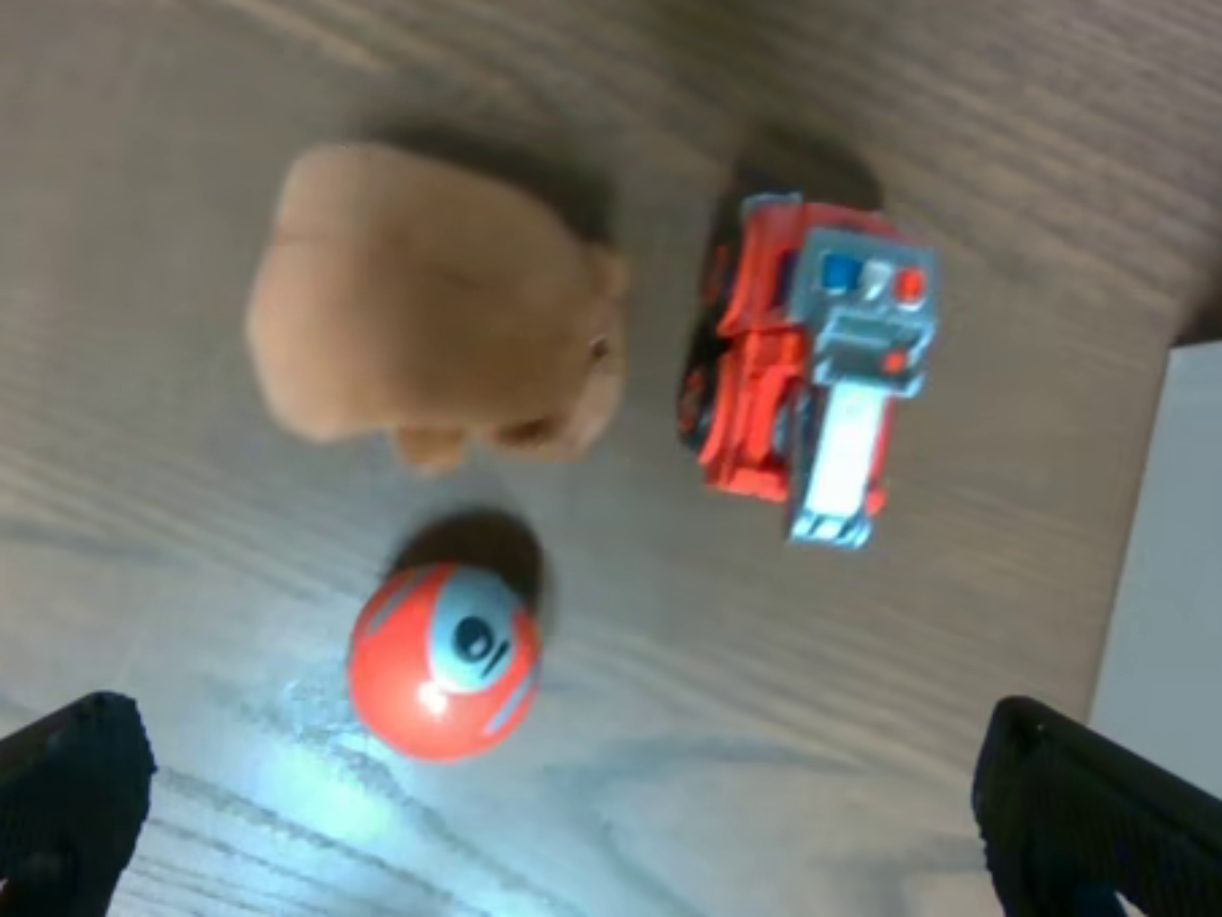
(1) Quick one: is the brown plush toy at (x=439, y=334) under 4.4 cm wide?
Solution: No
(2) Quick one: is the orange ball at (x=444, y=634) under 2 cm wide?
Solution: No
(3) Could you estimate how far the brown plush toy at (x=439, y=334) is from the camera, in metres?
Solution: 0.216 m
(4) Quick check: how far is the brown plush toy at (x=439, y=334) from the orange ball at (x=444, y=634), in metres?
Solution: 0.086 m
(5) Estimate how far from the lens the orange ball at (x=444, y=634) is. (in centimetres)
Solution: 24.5 cm
